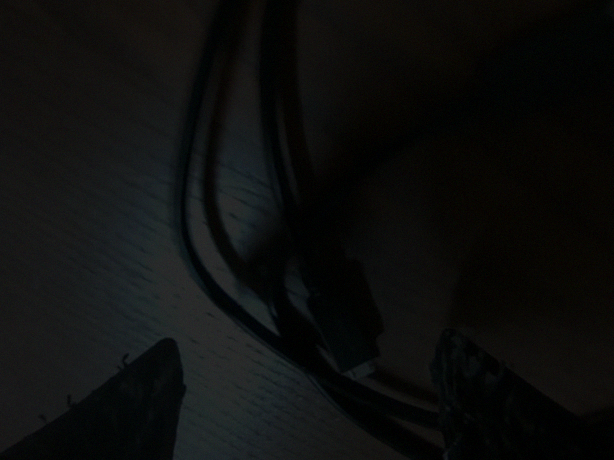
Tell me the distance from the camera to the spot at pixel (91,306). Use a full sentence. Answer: From the viewpoint of this photo, the spot at pixel (91,306) is 12.5 centimetres away.
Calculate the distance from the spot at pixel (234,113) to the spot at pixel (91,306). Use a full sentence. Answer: A straight line from the spot at pixel (234,113) to the spot at pixel (91,306) would be 7.6 centimetres long.
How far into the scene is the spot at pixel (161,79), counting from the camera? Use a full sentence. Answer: The camera is separated from the spot at pixel (161,79) by 9.8 centimetres.
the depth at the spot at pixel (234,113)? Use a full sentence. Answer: From the viewpoint of this photo, the spot at pixel (234,113) is 9.8 centimetres away.
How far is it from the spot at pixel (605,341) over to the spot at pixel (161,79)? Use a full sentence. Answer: From the spot at pixel (605,341) to the spot at pixel (161,79) it is 12.5 centimetres.
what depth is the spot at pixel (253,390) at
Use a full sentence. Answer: Looking through the camera, the spot at pixel (253,390) is about 12.5 centimetres away.
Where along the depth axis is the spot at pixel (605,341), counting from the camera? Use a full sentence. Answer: The z-distance from the camera to the spot at pixel (605,341) is 10.2 centimetres.
